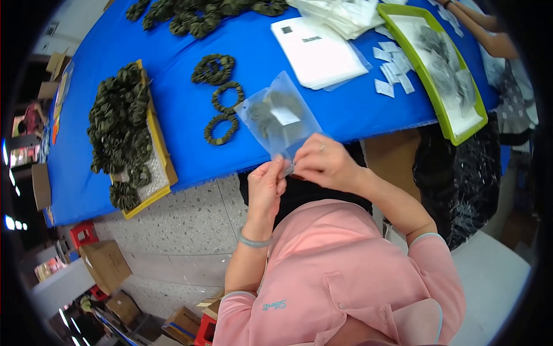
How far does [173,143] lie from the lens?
1.187ft

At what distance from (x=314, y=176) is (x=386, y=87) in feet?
0.873

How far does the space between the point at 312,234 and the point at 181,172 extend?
31.7cm

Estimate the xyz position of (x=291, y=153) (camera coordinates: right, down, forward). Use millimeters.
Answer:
(28, -40, 315)

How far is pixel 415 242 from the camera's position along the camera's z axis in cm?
23.3

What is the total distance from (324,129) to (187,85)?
0.331m

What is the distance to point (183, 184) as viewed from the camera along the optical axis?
0.382 meters

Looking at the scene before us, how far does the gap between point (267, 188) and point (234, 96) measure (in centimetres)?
20.0

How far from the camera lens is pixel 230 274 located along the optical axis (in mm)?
316

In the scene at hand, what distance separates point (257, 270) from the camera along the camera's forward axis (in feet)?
1.040

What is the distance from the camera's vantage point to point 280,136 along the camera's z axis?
0.289 m

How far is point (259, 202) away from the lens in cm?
29.4

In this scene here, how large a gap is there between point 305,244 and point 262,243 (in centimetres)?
8.2

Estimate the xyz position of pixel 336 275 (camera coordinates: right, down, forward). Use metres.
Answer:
(0.083, 0.135, 0.201)

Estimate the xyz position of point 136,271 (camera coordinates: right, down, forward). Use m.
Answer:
(-1.876, 1.308, 1.566)

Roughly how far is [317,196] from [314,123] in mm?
347

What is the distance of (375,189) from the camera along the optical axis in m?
0.263

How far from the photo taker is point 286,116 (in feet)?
0.950

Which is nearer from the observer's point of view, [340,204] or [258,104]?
[258,104]
